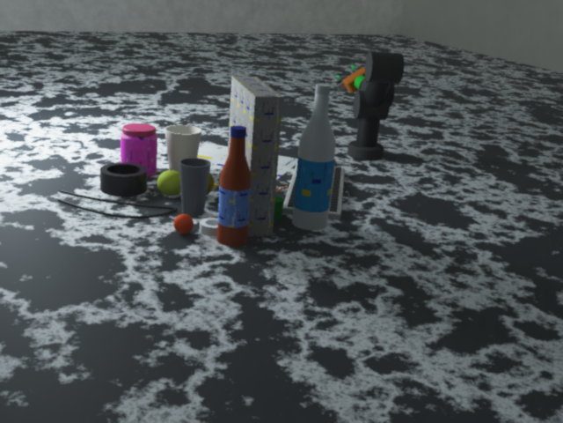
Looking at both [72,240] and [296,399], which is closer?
[296,399]

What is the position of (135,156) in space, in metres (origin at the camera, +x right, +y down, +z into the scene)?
(-0.351, -0.132, 1.721)

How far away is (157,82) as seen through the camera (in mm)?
2875

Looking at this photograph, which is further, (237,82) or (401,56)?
(401,56)

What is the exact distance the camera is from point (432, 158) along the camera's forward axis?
6.981ft

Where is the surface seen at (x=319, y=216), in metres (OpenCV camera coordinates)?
(0.081, 0.010, 1.512)

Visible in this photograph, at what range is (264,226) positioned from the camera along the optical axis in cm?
145.9

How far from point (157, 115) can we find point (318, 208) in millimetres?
1037

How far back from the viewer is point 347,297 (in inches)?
48.81

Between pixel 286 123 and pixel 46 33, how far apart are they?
6.940ft

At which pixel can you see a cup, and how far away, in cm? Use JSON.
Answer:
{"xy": [181, 144], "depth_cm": 174.9}

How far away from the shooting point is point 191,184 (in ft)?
4.95

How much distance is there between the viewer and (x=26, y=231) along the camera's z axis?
1.40 m

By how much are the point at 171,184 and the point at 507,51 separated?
3.30 metres

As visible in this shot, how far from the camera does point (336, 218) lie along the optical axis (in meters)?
1.59

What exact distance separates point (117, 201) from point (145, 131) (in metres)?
0.22

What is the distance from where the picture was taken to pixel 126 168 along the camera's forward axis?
1.69 meters

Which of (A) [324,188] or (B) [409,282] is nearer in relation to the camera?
(B) [409,282]
